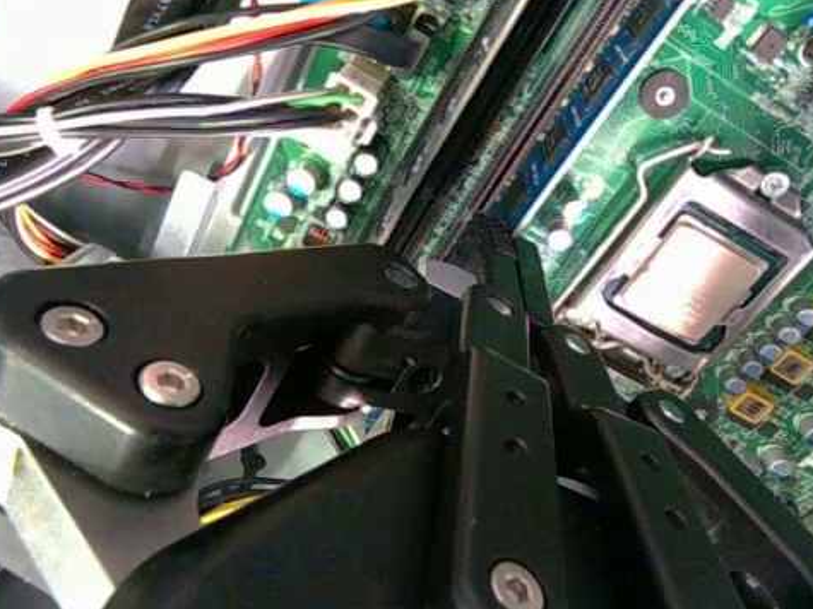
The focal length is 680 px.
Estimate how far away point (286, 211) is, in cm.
18.6
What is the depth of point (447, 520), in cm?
7.3
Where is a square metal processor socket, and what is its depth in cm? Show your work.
Location: (671, 301)
Edge pixels: (660, 329), (721, 236)
Apparent span = √((721 − 660)² + (329 − 236)²) = 111 px
Real span ≈ 3.2 cm
Distance = focal length × real span / apparent span = 680 × 3.2 / 111 = 19.6 cm
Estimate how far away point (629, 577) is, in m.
0.081
